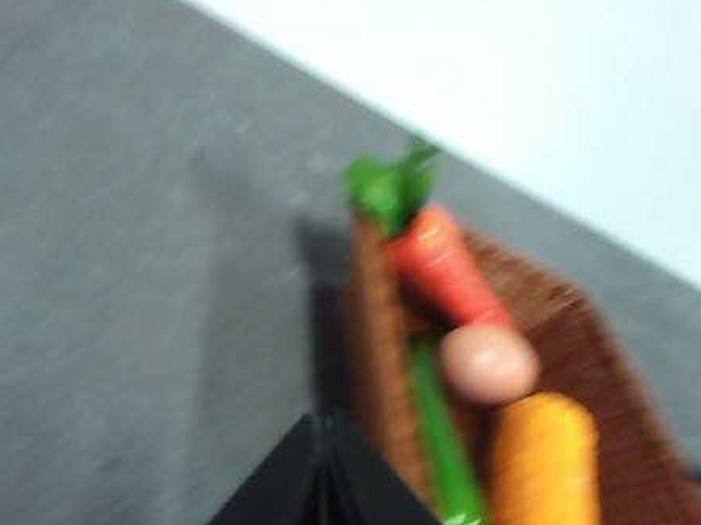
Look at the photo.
how far the basket near <629, 434> from point <576, 430>
In m, please. Answer: Roughly 0.071 m in a straight line.
Could you figure out which of the basket near <629, 434> and the corn near <545, 503> is farther away? Answer: The basket is more distant.
Is point <516, 27> nearer to the camera than point <576, 430>, or the other way round? Answer: Point <576, 430>.
